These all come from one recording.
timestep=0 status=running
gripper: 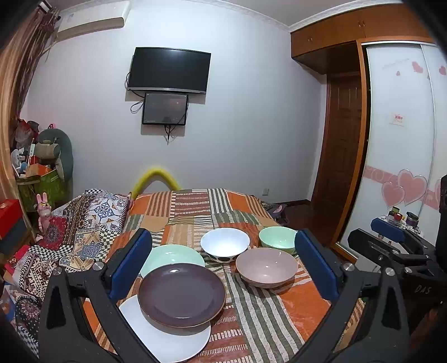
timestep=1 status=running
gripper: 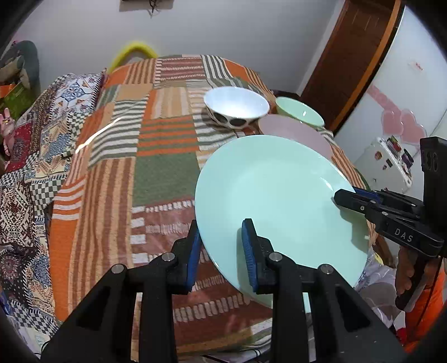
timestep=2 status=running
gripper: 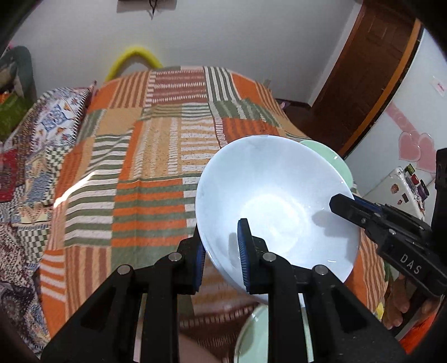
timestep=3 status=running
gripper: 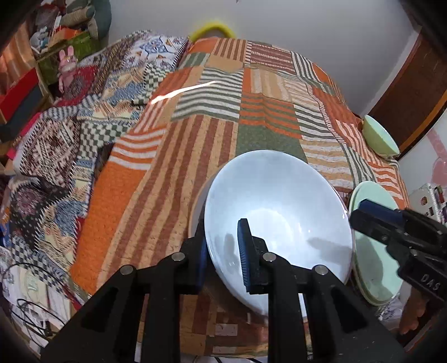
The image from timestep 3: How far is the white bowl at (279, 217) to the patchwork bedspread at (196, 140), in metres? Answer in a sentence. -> It comes to 0.14 m.
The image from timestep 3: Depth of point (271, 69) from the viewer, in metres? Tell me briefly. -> 0.50 m, roughly.
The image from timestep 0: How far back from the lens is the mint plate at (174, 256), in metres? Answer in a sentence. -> I'd say 0.47 m.
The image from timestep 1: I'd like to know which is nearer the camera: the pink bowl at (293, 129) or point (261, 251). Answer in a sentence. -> The closer one is point (261, 251).
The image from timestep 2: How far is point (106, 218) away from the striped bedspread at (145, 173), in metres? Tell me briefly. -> Close to 0.10 m.
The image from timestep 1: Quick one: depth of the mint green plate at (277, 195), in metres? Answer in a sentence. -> I'd estimate 0.15 m.
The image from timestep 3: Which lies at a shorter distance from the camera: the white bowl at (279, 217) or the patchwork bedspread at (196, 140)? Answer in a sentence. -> The closer one is the white bowl.
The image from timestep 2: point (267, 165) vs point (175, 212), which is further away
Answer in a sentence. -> I'd go with point (175, 212).
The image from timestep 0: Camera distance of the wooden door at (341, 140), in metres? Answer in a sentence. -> I'd estimate 1.81 m.
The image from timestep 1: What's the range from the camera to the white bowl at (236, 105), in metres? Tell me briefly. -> Close to 0.40 m.
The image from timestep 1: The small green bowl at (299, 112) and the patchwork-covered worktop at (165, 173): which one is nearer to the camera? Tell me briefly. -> the patchwork-covered worktop
